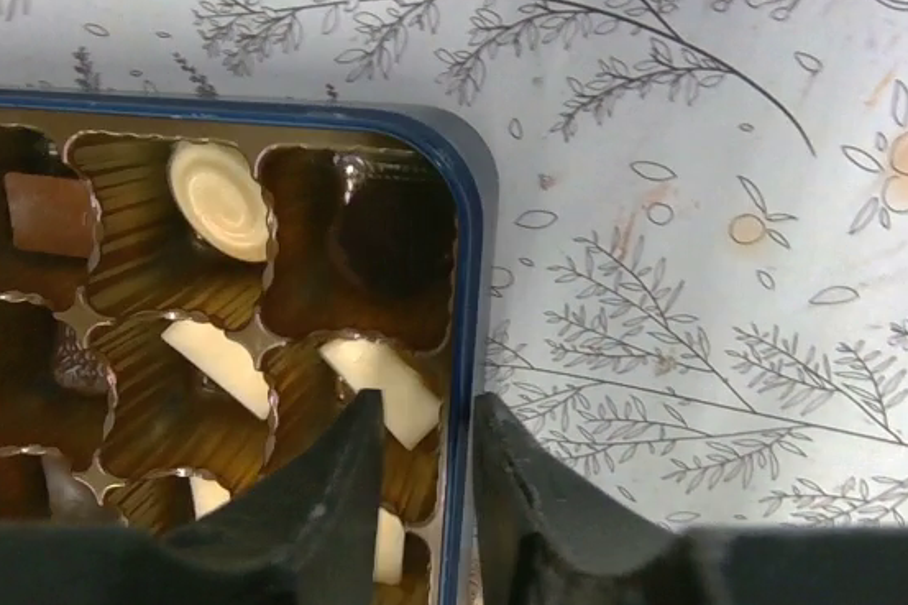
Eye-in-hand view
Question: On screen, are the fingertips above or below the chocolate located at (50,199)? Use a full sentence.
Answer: The fingertips appear below the chocolate located at (50,199) in the image.

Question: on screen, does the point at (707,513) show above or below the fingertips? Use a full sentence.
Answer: The point at (707,513) appears below the fingertips in the frame.

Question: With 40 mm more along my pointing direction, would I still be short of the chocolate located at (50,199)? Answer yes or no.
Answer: Yes.

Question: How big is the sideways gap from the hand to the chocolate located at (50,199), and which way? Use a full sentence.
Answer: Taken left-right from the claw, the chocolate located at (50,199) is located 98 mm left.

